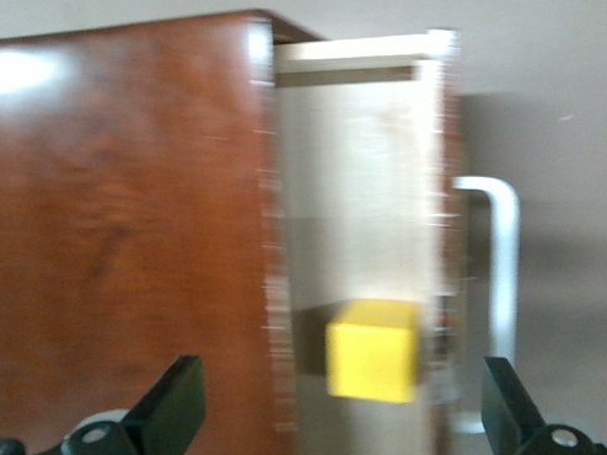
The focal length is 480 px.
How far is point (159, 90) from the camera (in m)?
0.260
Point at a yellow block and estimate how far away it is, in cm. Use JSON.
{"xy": [374, 333], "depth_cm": 28.7}
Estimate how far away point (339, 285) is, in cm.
32.1
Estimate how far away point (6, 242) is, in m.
0.308
